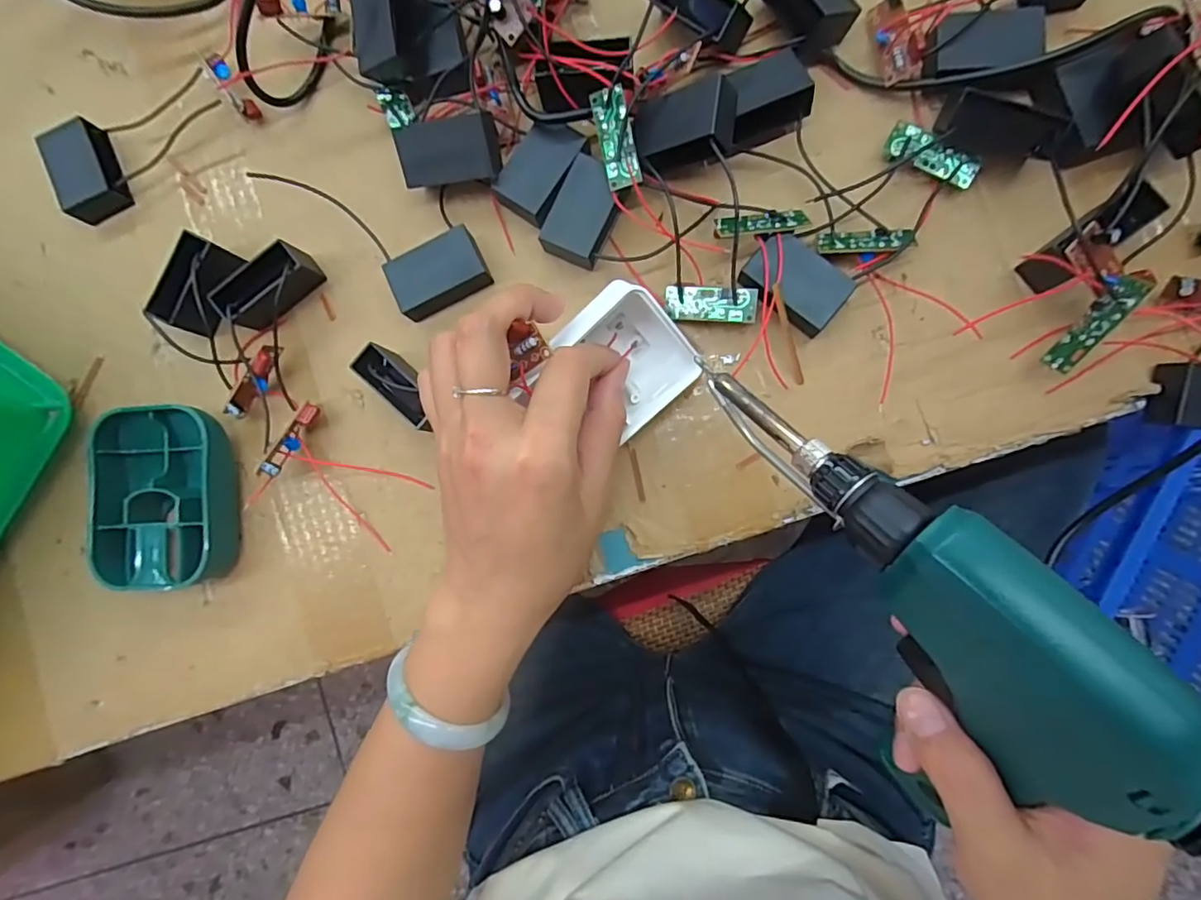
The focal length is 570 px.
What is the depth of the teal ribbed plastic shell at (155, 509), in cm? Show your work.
Edges: (161, 405), (161, 591)
Actual size ≈ 9.8 cm
Size in the image = 591 - 405 = 186 px
Distance = focal length · actual size / size in the image = 570 · 9.8 / 186 = 30.0 cm
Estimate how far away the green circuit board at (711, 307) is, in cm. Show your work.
Edges: (665, 303), (757, 306)
Actual size ≈ 4.6 cm
Size in the image = √((757 - 665)² + (306 - 303)²) = 92 px
Distance = focal length · actual size / size in the image = 570 · 4.6 / 92 = 28.5 cm
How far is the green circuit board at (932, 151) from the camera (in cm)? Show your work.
Edges: (887, 137), (978, 174)
Actual size ≈ 4.8 cm
Size in the image = √((978 - 887)² + (174 - 137)²) = 98 px
Distance = focal length · actual size / size in the image = 570 · 4.8 / 98 = 27.9 cm
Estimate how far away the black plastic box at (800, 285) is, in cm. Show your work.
Edges: (757, 250), (838, 312)
Actual size ≈ 5.0 cm
Size in the image = √((838 - 757)² + (312 - 250)²) = 102 px
Distance = focal length · actual size / size in the image = 570 · 5.0 / 102 = 27.9 cm
